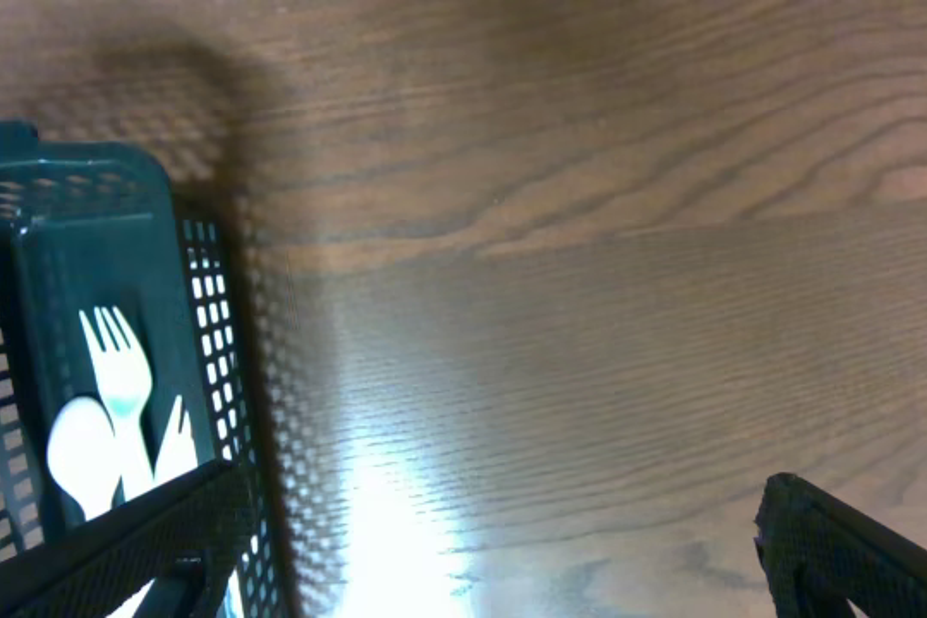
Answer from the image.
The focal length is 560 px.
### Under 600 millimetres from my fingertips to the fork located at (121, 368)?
yes

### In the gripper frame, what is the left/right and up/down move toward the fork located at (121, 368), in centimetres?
left by 18.9 centimetres, then down by 7.0 centimetres

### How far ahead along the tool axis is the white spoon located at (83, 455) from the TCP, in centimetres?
approximately 14.3 centimetres

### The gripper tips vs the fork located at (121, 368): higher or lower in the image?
lower

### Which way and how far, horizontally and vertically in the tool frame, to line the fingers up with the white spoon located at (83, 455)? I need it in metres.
left by 0.206 metres, then down by 0.108 metres

